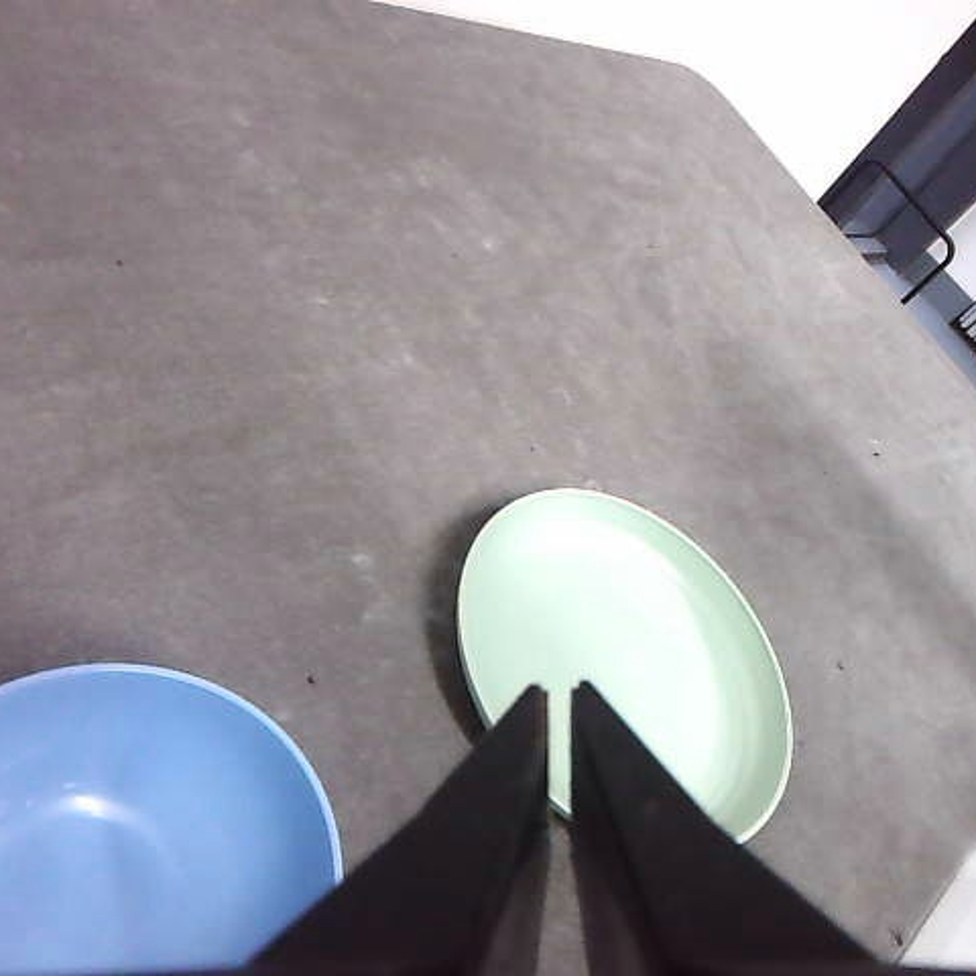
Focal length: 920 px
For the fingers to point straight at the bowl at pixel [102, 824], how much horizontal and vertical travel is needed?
6.3 in to the left, then 5.9 in down
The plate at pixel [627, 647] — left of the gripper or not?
no
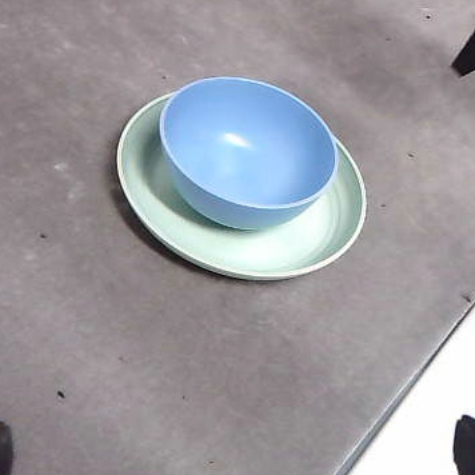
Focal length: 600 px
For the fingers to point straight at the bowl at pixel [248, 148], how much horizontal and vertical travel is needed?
0.4 in to the right, then 0.1 in up
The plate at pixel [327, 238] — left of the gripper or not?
no
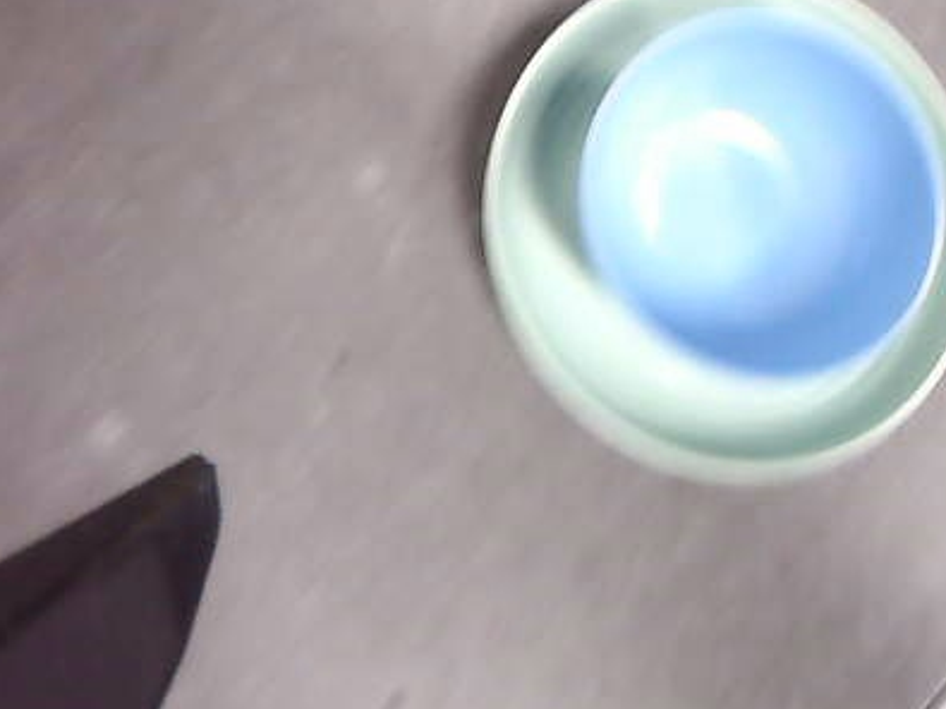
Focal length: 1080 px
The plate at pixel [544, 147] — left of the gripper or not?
yes
